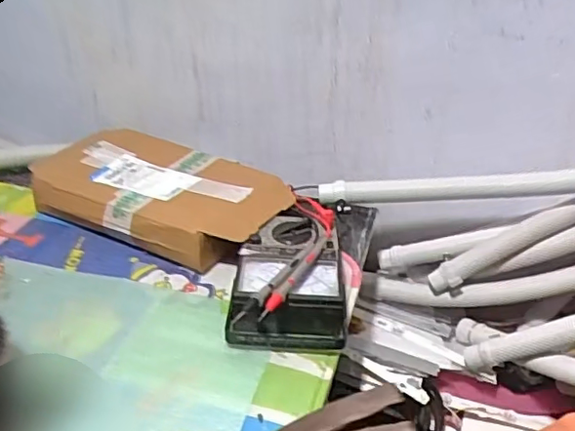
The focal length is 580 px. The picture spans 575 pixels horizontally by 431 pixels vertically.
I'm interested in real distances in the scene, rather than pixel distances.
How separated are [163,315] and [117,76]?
16.08 inches

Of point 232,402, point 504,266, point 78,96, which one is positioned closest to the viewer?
point 232,402

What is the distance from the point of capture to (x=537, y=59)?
729 millimetres

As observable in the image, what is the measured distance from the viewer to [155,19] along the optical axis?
31.27 inches

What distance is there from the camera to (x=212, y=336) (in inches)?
22.85

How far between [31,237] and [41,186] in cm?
6.9

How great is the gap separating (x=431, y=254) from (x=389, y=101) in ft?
0.762

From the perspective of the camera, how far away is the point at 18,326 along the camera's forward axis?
58.3 cm

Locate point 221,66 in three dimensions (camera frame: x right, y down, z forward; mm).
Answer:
(-95, -212, 823)

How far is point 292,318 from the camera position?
0.573m

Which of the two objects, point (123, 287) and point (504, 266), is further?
point (504, 266)

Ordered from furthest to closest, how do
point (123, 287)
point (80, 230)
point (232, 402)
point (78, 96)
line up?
point (78, 96), point (80, 230), point (123, 287), point (232, 402)

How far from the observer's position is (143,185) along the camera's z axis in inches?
28.77

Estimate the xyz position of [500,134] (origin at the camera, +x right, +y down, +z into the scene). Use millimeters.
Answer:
(291, -111, 786)

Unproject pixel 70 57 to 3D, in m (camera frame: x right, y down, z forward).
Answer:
(-0.313, -0.229, 0.834)

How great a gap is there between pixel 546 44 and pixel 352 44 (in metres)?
0.242

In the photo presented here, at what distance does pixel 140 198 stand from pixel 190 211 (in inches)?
2.63

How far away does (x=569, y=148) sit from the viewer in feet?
2.557

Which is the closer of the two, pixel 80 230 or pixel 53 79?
pixel 80 230

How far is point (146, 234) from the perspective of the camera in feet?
2.157

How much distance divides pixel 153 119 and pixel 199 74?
0.114 m

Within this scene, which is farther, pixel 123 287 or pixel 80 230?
pixel 80 230

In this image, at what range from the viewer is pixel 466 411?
820 mm
